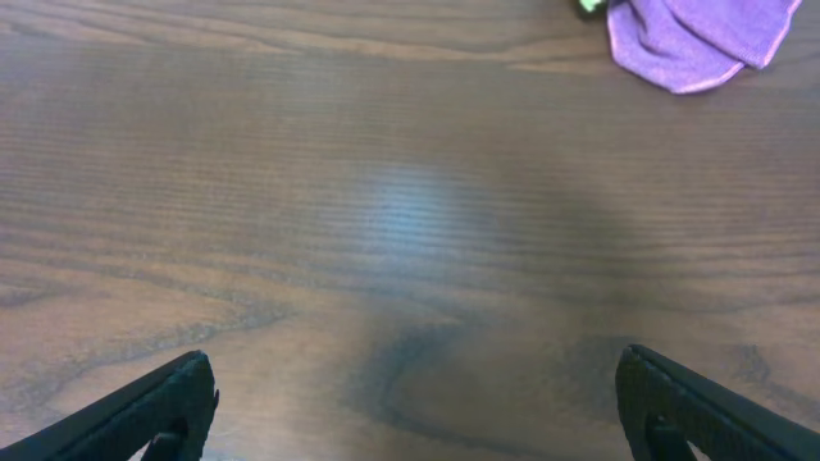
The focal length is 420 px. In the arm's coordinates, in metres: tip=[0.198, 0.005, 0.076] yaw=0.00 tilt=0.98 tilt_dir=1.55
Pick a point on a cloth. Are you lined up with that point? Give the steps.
Cloth: pixel (684, 42)
Spot straight below the gripper: (400, 425)
Gap right in the picture ≈ 0.180 m
Gap up in the picture ≈ 0.221 m
Picture right, in the arm's axes = (cos(yaw), sin(yaw)) = (cos(0.00), sin(0.00)) = (1.000, 0.000)
Picture up, in the arm's axes = (-sin(yaw), cos(yaw)) = (0.000, 1.000)
Move = gap right · picture right + gap up · picture up = 0.180 · (1.000, 0.000) + 0.221 · (0.000, 1.000) = (0.180, 0.221) m
New position = tip + move = (0.198, 0.005) + (0.180, 0.221) = (0.378, 0.226) m
Length of the move = √(0.180² + 0.221²) = 0.285 m
Lined up (within 0.02 m)? 0.285 ≥ 0.02, so no
